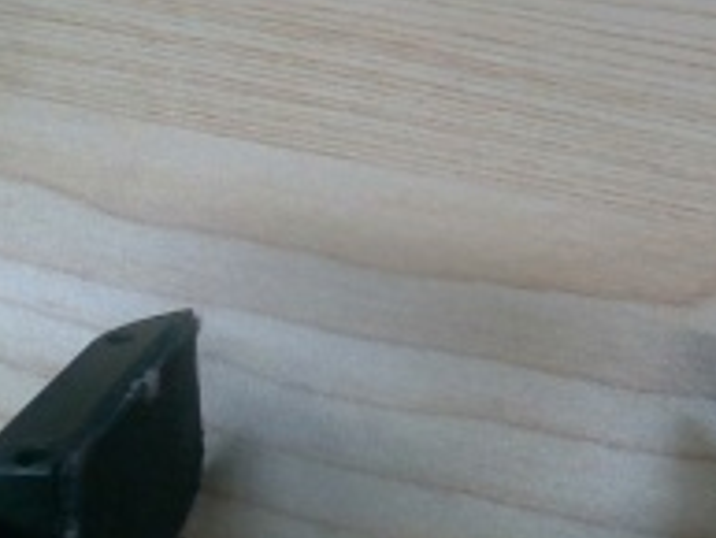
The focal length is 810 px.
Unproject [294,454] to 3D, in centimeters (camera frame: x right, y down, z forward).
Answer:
(-0.8, 2.5, 10.6)

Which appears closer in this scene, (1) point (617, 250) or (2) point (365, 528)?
(2) point (365, 528)

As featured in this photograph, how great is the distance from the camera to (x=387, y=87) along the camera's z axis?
0.463ft

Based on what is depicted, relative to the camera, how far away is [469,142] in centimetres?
13.4

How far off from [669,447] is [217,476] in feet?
0.196

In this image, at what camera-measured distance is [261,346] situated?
0.115m

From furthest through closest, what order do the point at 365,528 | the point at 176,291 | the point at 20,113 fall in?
the point at 20,113 > the point at 176,291 > the point at 365,528

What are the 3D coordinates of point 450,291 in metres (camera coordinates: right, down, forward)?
(0.014, 0.003, 0.118)

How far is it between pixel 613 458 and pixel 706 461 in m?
0.012

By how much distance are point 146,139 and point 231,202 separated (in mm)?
20

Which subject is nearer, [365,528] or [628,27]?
[365,528]

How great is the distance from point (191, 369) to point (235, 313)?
0.097 feet

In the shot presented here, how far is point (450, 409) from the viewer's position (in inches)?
4.25

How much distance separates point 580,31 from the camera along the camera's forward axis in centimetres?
14.7

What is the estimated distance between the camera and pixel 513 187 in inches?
5.05

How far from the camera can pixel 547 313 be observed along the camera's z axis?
4.55 inches

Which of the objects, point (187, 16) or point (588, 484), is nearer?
point (588, 484)

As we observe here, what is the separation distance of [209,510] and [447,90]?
80mm

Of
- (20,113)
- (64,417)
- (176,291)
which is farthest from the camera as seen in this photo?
(20,113)

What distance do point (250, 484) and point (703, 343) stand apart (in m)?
0.066

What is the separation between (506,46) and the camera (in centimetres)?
14.5

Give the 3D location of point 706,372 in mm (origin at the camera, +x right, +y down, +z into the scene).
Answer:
(49, 14, 109)

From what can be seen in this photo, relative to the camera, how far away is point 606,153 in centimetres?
13.1
